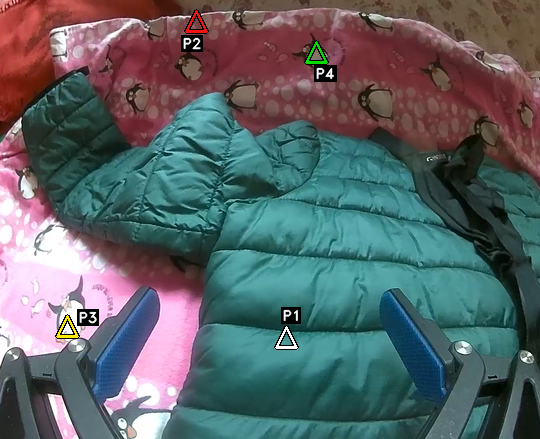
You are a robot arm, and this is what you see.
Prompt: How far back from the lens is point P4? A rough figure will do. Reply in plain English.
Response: Approximately 0.32 m.

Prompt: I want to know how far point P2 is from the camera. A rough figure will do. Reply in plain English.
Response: That's 0.29 m.

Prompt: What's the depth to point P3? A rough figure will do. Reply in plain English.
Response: Point P3 sits about 0.15 m away.

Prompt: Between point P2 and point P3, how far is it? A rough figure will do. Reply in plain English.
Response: It comes to 0.40 m.

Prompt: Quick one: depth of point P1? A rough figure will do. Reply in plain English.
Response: About 0.12 m from the camera.

